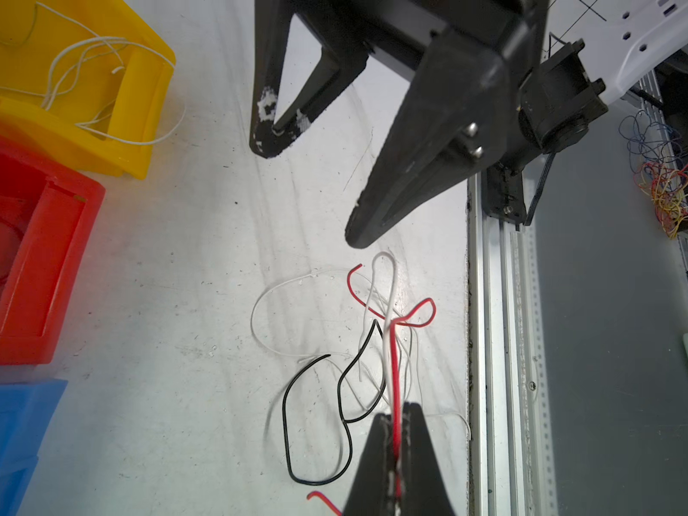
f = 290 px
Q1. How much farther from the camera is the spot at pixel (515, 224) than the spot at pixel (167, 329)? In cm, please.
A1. The spot at pixel (515, 224) is 14.0 centimetres farther back.

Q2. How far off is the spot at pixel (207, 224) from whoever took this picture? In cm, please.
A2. Around 27.5 centimetres.

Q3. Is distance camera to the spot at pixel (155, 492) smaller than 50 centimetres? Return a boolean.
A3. True

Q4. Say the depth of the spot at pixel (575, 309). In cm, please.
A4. It's about 38.1 centimetres away.

